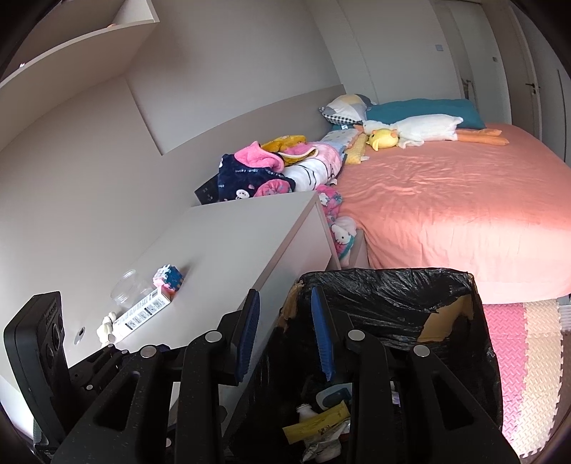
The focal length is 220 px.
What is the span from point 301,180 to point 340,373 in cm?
79.4

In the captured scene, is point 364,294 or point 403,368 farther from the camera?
point 364,294

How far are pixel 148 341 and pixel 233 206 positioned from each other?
39.0 centimetres

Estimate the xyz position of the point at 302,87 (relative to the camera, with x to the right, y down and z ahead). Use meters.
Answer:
(0.125, -1.183, 1.399)

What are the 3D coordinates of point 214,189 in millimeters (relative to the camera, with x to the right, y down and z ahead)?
(-277, -197, 808)

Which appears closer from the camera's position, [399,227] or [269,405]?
[269,405]

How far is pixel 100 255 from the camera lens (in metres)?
0.46

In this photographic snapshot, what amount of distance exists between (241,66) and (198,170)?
26.53 inches

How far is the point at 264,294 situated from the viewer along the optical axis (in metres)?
0.32

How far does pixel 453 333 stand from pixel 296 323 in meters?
0.33

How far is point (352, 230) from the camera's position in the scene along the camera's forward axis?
74.1cm

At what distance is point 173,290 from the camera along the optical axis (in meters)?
0.35

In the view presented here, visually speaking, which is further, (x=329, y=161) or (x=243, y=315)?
(x=329, y=161)

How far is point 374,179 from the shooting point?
980 mm

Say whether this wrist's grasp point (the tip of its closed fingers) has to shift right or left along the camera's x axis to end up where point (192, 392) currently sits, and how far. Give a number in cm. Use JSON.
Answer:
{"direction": "left", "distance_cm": 3.0}

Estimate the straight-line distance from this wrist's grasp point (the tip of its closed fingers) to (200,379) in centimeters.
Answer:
7.8

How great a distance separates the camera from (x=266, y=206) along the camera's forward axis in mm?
485

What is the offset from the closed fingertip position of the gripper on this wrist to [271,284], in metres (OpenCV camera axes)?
(-0.024, 0.032, 0.208)

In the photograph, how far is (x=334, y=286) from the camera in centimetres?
37.9

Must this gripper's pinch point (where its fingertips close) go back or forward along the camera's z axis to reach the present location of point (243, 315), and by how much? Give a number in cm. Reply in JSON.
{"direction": "back", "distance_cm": 3.2}

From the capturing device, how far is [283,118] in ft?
3.88

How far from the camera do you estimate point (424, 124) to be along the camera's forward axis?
1093mm

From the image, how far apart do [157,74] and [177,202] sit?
0.51 metres

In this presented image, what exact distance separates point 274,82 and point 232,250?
49.04 inches

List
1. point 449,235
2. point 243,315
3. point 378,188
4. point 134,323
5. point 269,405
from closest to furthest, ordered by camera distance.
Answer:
1. point 243,315
2. point 269,405
3. point 134,323
4. point 449,235
5. point 378,188

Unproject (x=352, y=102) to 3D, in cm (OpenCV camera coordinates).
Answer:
(58.2, -120.6, 158.4)

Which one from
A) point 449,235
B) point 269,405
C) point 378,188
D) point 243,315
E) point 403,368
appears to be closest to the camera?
point 403,368
